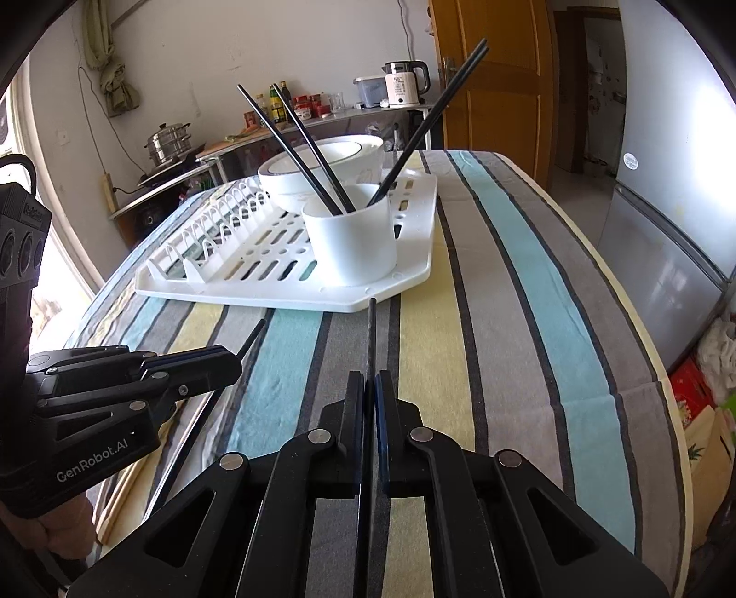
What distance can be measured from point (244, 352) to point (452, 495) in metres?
0.186

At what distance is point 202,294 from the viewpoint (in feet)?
0.808

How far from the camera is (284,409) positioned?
0.166m

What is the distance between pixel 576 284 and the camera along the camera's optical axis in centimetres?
20.2

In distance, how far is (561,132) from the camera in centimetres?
193.4

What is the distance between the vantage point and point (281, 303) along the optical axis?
21.5 cm

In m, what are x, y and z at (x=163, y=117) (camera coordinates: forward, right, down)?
(1.104, -1.255, -1.187)

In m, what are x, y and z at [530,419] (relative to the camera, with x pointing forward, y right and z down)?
(0.136, 0.096, 0.064)

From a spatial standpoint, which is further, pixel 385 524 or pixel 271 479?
pixel 385 524

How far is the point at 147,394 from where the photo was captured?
8.3 centimetres

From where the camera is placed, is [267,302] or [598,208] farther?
[598,208]

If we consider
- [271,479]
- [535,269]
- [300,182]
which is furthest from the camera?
[300,182]

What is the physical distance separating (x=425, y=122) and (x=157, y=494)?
319 millimetres

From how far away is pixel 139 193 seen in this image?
1092 mm

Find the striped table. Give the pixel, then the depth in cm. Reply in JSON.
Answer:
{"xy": [529, 322], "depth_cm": 18.4}

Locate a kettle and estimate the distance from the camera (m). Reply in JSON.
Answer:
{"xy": [405, 83], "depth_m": 0.954}

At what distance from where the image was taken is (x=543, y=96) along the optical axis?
3.431 ft

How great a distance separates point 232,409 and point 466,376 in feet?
0.507

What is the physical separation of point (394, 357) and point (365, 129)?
160.5 cm
